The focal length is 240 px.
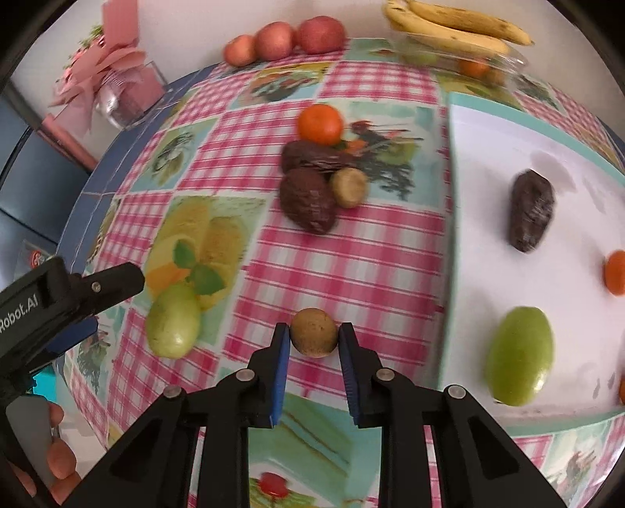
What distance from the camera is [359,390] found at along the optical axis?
0.073m

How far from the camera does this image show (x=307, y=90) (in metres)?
0.219

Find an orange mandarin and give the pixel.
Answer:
(616, 272)

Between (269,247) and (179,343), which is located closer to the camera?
(179,343)

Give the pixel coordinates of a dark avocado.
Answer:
[532,210]

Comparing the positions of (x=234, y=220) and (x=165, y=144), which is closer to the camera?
(x=234, y=220)

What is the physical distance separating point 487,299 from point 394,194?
0.306 feet

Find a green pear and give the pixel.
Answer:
(522, 356)

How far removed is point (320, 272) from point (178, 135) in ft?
0.974

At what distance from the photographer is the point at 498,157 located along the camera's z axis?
13.5 centimetres

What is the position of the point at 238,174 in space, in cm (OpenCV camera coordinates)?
(-6.6, -8.5, 19.9)

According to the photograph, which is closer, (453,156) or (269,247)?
(453,156)

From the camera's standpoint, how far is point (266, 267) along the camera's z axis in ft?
0.524

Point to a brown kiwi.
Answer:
[313, 332]

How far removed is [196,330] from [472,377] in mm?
172

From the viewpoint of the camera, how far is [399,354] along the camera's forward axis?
12.2 centimetres

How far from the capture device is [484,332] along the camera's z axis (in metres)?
0.108

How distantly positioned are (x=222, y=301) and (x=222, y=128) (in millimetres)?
208

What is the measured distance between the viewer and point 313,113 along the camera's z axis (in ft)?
0.520

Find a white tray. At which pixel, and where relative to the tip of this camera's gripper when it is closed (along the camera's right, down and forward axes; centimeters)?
[488, 129], offset (15.6, -16.0, 1.3)

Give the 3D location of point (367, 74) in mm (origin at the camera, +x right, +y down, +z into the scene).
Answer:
(67, -230, 209)

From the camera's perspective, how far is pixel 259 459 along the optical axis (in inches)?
4.51
